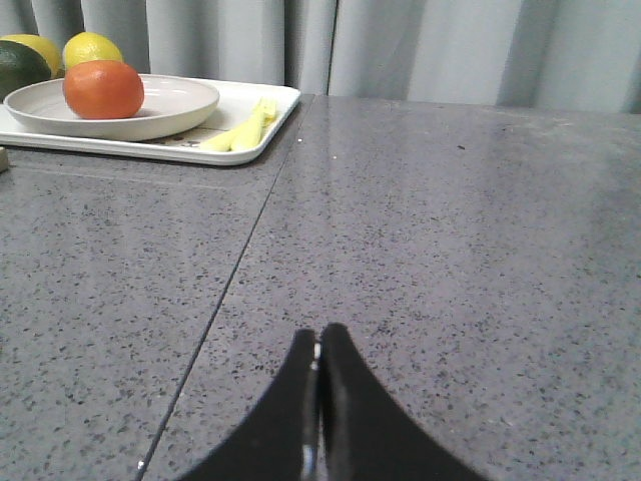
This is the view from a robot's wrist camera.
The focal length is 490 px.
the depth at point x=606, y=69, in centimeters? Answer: 62.4
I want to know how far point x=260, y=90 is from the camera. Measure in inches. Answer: 25.1
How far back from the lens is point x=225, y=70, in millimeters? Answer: 689
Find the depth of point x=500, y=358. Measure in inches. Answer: 8.6
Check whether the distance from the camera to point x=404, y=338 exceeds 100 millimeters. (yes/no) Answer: Yes
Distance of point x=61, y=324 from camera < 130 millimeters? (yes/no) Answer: No
